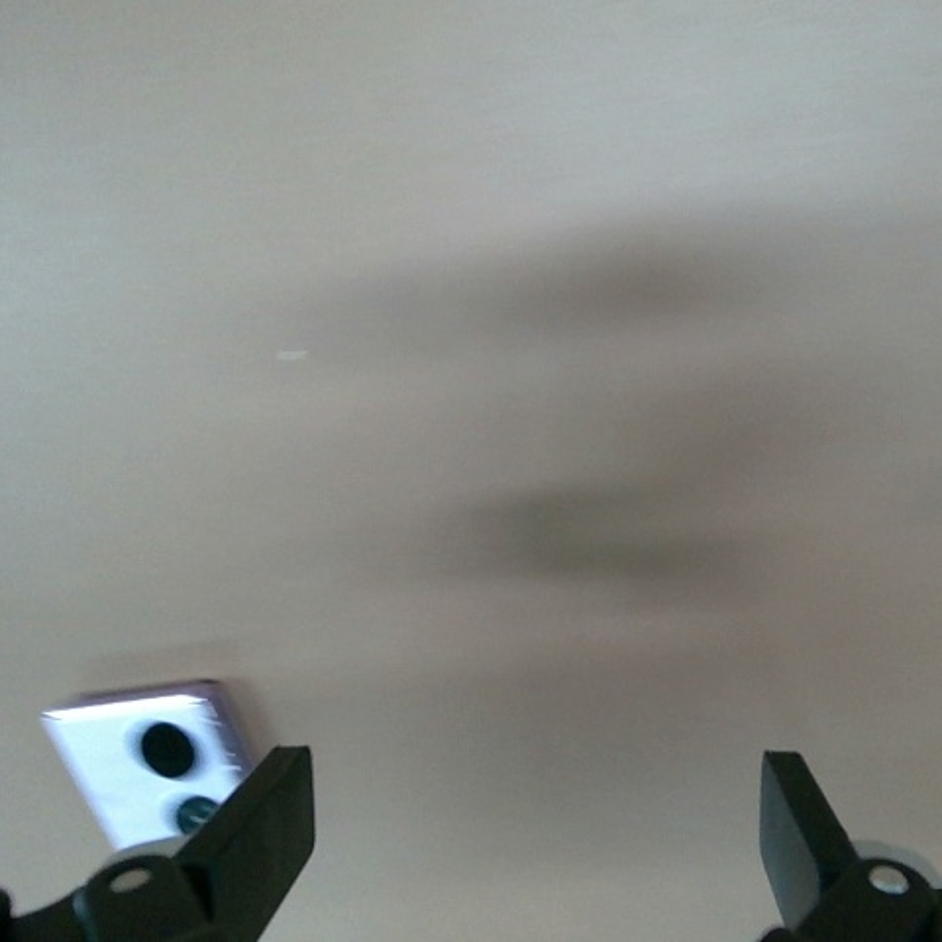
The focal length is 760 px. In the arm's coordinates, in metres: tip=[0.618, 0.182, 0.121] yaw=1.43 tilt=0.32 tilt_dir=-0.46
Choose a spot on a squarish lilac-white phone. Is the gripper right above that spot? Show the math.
Squarish lilac-white phone: at (152, 758)
Going straight down, the gripper lands at: (595, 512)
Error right in the image ≈ -0.195 m
Error up in the image ≈ -0.118 m
Image right, in the arm's axes = (cos(yaw), sin(yaw)) = (cos(1.43), sin(1.43)) = (0.140, 0.990)
Image up, in the arm's axes = (-sin(yaw), cos(yaw)) = (-0.990, 0.140)
Move = error right · image right + error up · image up = -0.195 · (0.140, 0.990) + (-0.118) · (-0.990, 0.140) = (0.090, -0.210) m
Target = tip + move = (0.618, 0.182) + (0.090, -0.210) = (0.708, -0.028) m
Distance to move = √(0.090² + (-0.210)²) = 0.228 m
Lined up (within 0.02 m)? 0.228 ≥ 0.02, so no
